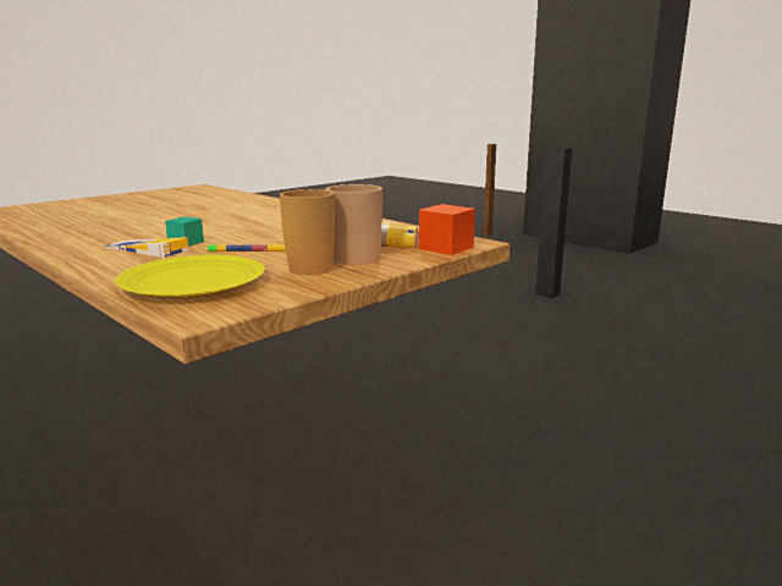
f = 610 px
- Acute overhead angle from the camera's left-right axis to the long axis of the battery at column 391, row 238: 12 degrees
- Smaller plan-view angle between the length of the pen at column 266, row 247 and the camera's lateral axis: 0 degrees
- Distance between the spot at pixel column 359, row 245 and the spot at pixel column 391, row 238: 10.3cm
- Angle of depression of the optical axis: 18 degrees
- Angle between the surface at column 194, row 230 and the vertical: 0 degrees
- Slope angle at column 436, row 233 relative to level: 90 degrees
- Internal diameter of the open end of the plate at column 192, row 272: 17.1cm
